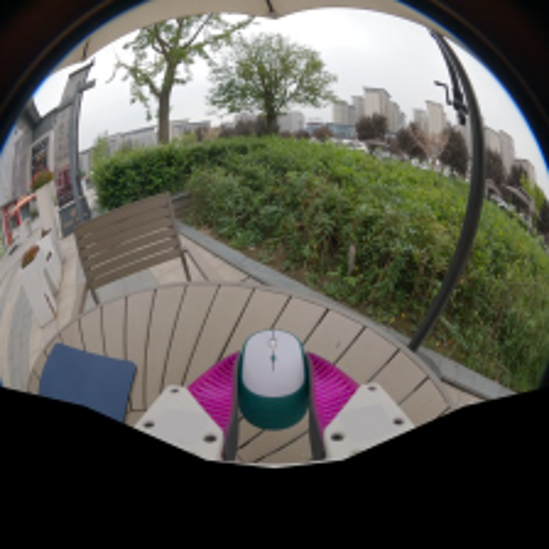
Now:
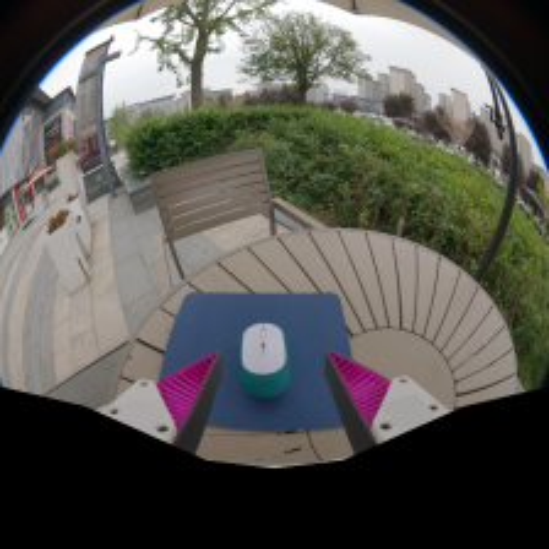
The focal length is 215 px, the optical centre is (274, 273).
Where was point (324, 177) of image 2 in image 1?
[272, 210]
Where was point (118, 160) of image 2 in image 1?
[90, 196]
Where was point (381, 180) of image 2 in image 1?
[329, 206]
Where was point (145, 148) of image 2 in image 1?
[108, 186]
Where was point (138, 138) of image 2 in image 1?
[101, 177]
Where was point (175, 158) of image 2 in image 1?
[136, 196]
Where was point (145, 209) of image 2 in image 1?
hidden
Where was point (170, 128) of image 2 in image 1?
[131, 166]
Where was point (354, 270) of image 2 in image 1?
[173, 336]
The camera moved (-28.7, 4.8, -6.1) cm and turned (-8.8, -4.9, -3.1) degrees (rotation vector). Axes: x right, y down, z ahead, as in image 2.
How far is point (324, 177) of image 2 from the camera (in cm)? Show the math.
Same point in image 1: (272, 210)
Lens distortion: too large to triangulate
Estimated depth ≈ 184.7 cm
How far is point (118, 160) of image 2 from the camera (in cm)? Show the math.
Same point in image 1: (90, 196)
Lens distortion: too large to triangulate
Estimated depth ≈ 340.1 cm
